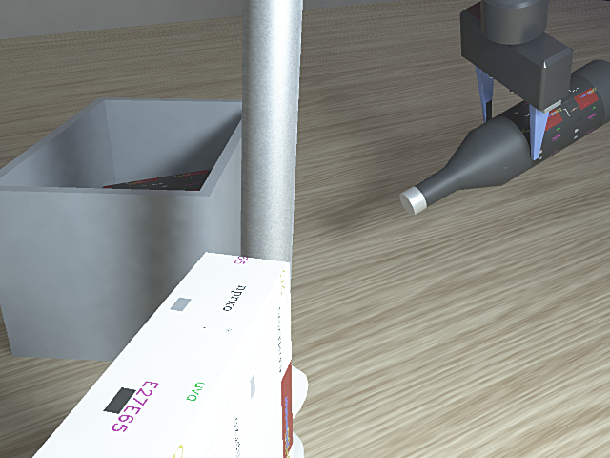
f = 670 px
**The bottle at (511,140) vs the surface at (228,35): is the first one nearer the camera? True or false?**
true

**Which is nearest the camera out of the surface at (484,329) and the surface at (281,419)?**
the surface at (281,419)

**Depth-wise, the surface at (37,296) or the surface at (130,165): which comes first?**
the surface at (37,296)

**How much distance separates the camera from the surface at (218,116)?**
104.1 cm

**From the bottle at (511,140), how far is the surface at (339,364)?**
32.9 cm

**The surface at (339,364) — depth?**
79.6 cm

**How far off is the surface at (281,419) from the surface at (228,35)?**
254.7 cm

